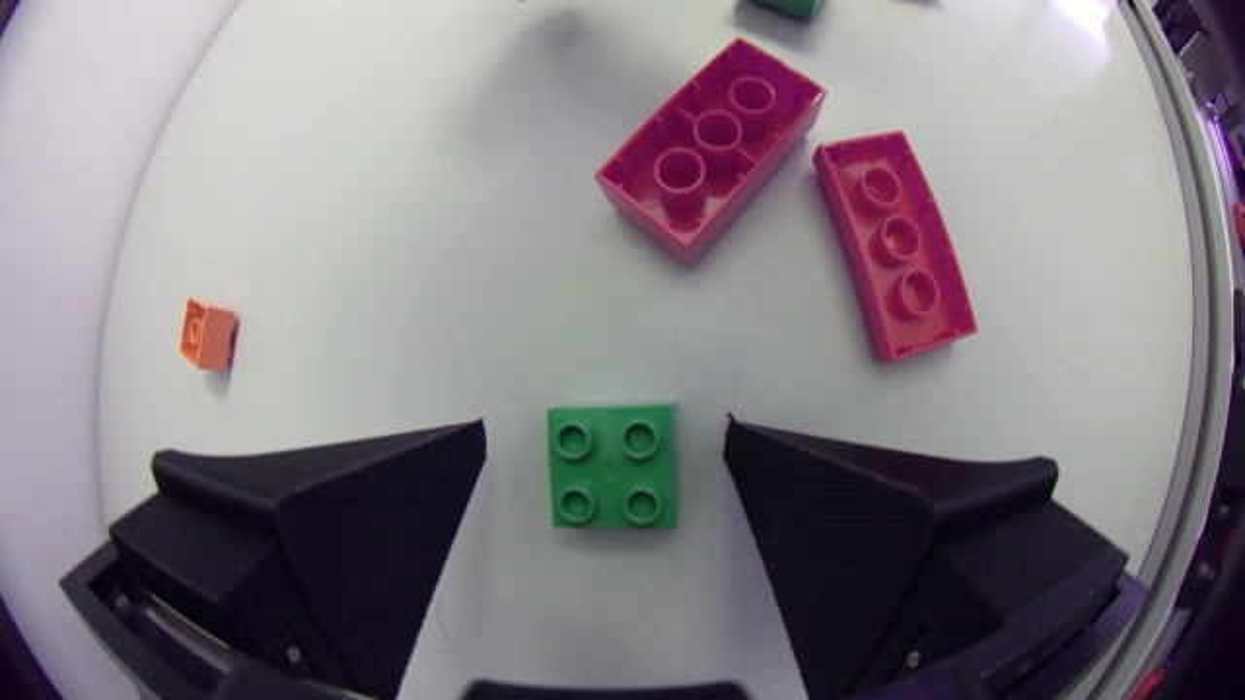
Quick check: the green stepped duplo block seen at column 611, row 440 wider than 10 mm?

Yes.

